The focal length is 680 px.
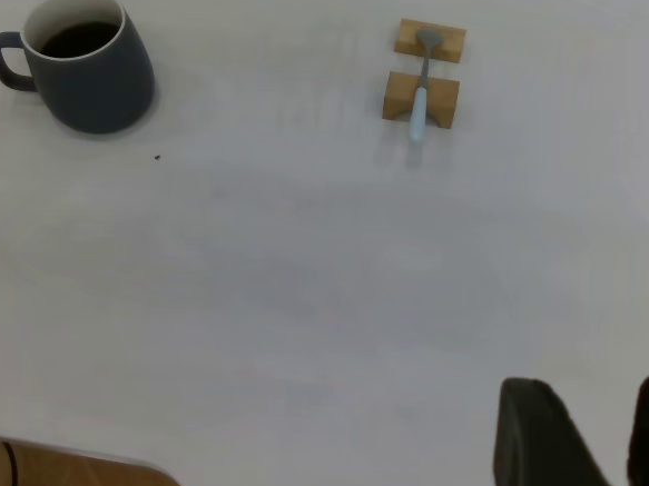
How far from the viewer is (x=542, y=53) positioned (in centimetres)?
62.9

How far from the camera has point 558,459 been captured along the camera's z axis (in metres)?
0.10

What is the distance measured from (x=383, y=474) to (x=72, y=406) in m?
0.22

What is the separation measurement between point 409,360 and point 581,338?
0.13m

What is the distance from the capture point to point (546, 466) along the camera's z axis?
93 millimetres

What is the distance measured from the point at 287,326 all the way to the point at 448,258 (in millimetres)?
135

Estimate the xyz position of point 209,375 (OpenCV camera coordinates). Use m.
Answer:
(-0.081, 0.093, 0.478)

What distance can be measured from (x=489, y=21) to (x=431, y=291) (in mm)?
294

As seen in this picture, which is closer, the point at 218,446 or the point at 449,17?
the point at 218,446

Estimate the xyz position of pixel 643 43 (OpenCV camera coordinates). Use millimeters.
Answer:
(297, -186, 635)

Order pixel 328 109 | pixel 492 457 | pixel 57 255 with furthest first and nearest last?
pixel 328 109 → pixel 57 255 → pixel 492 457

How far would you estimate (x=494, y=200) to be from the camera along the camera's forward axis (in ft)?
1.81

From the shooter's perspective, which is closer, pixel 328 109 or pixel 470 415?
pixel 470 415

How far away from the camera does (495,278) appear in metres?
0.52

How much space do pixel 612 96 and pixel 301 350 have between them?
36.2cm

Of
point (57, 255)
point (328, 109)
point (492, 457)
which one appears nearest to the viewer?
point (492, 457)

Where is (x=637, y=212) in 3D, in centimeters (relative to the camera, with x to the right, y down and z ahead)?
(25.0, -2.4, 54.6)

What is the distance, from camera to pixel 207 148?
0.57 meters

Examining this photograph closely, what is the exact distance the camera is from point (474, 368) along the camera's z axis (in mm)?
482

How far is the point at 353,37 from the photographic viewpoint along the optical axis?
63.8cm

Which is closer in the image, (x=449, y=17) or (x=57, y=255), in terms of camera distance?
(x=57, y=255)

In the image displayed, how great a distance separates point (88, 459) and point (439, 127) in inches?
14.89

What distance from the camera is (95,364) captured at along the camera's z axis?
48.2 centimetres
